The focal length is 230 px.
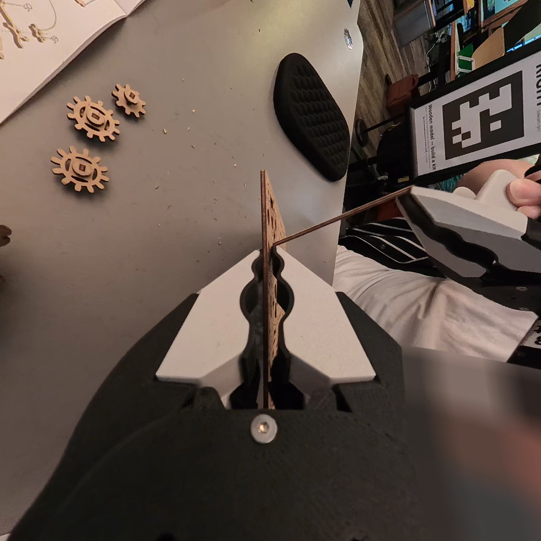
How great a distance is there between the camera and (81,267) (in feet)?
0.514

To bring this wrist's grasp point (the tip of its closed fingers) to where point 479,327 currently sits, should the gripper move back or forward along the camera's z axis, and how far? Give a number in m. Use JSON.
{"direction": "forward", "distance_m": 0.165}

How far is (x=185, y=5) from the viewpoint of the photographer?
0.215 metres

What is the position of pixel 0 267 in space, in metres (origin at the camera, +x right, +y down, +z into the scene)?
(-0.156, -0.002, 0.131)

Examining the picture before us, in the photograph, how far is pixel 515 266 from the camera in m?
0.154

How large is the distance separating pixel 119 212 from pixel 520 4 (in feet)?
23.168

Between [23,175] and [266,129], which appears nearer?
[23,175]

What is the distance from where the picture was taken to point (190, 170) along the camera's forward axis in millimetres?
215

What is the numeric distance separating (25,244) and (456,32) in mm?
3715

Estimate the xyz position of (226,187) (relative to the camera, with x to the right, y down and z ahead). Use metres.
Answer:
(-0.047, -0.089, 0.244)

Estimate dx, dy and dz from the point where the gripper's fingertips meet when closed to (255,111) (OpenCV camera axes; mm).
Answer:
(-18, -180, 124)

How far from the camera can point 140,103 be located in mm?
181

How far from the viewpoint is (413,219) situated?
0.541ft

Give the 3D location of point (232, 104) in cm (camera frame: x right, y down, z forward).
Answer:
(-4.3, -18.5, 25.2)

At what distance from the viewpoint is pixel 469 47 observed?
7.355ft

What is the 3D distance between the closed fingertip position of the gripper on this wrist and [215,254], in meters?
0.097

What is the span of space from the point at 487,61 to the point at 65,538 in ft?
10.987

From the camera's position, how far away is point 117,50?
0.175 m

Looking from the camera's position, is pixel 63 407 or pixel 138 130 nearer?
pixel 63 407

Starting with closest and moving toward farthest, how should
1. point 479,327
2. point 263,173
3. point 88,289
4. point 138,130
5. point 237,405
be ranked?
point 263,173, point 88,289, point 138,130, point 237,405, point 479,327

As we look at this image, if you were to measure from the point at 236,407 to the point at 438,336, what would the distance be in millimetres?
294

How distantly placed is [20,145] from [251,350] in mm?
189

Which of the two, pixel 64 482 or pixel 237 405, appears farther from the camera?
pixel 237 405

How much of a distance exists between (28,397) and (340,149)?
46.5 cm

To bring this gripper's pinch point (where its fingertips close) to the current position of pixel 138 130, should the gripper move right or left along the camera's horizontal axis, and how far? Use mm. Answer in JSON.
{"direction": "left", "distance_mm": 106}

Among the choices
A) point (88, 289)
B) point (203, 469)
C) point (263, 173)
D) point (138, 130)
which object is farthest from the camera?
point (138, 130)

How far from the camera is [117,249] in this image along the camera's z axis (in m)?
0.172
